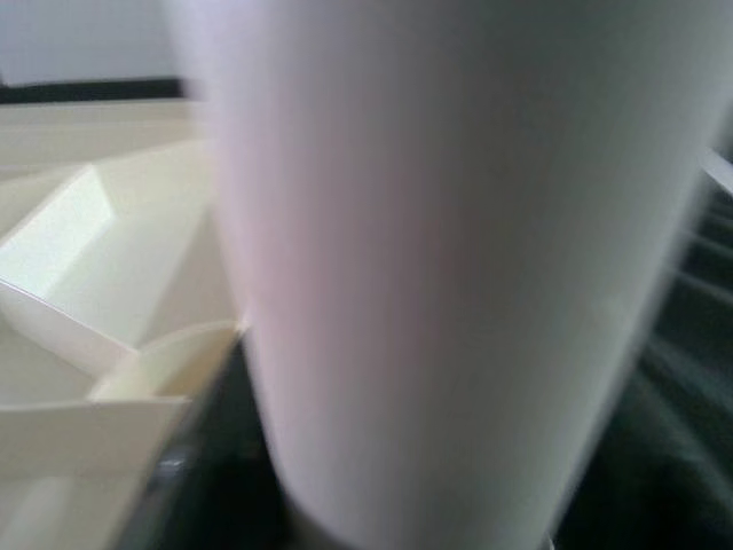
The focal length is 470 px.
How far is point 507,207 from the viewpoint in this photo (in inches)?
1.78

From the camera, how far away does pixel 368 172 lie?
0.046 meters

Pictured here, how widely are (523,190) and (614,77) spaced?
0.012m

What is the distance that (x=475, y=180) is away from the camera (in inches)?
1.74

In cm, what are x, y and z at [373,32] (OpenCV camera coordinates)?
(0.1, -2.0, 4.0)

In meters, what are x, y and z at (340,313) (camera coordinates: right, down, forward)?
(-0.003, 0.005, 0.055)

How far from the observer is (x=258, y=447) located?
60 millimetres

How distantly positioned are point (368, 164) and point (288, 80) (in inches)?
0.43

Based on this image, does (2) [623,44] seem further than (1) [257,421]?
No

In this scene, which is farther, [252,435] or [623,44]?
[252,435]

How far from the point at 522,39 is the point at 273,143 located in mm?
26

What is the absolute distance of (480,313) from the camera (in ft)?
0.167

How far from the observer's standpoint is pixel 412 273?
49 millimetres

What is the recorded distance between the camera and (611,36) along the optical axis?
3.9cm

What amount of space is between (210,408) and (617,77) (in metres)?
0.060

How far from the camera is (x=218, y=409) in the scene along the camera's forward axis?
0.062m

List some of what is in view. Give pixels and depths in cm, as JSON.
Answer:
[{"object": "leg", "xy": [459, 264], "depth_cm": 4.8}]
